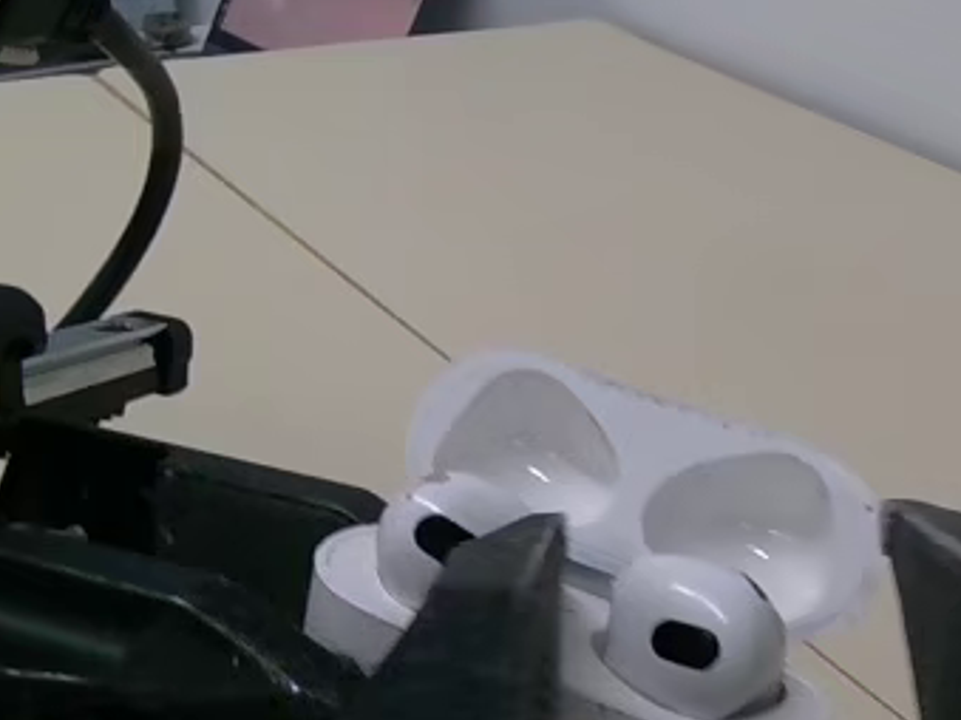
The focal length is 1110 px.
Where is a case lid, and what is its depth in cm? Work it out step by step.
Position in the image: (647, 474)
Endpoints: (415, 412), (880, 567)
Size in the image = √((880 − 415)² + (567 − 412)²) = 490 px
True size ≈ 4.9 cm
Distance = focal length × true size ÷ size in the image = 1110 × 4.9 ÷ 490 = 11.1 cm
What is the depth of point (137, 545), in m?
0.138
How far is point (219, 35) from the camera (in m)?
1.137
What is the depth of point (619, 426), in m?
0.109
